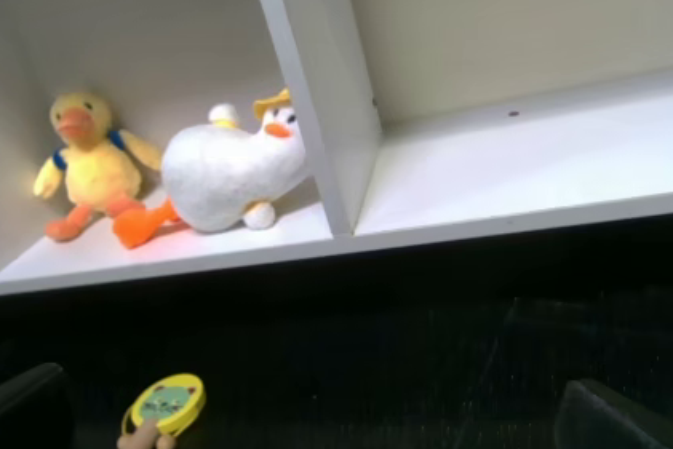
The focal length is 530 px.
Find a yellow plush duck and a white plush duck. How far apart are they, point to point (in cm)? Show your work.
Yellow plush duck: at (95, 165), depth ≈ 45.9 cm
White plush duck: at (230, 168), depth ≈ 35.0 cm
Difference in the image plane ≈ 13.9 cm
Depth difference = 45.9 - 35.0 = 10.9 cm
Total distance = sqrt(difference in the image plane^2 + depth difference^2) = sqrt(13.9^2 + 10.9^2) = 17.7 cm
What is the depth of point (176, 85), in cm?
47.9
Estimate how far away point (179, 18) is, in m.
0.448
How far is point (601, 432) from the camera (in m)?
0.084
